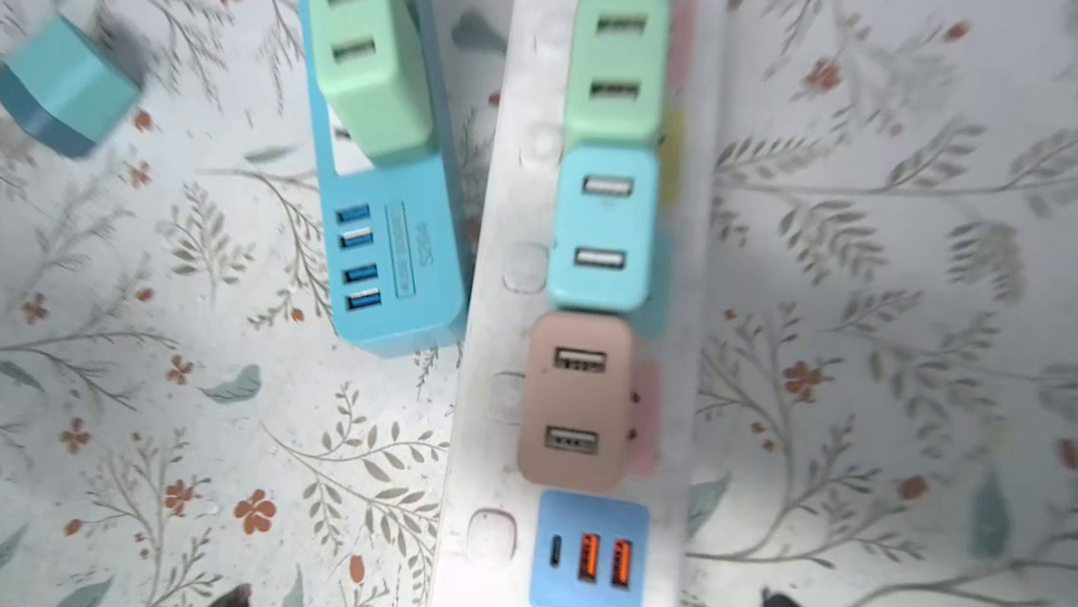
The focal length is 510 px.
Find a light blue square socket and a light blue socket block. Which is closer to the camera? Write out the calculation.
Light blue square socket: at (600, 222), depth ≈ 12.8 cm
Light blue socket block: at (569, 515), depth ≈ 16.0 cm
Comparison: 12.8 < 16.0
Closer to the camera: light blue square socket
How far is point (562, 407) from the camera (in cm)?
12.2
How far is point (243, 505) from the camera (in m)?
0.207
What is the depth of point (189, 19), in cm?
25.2
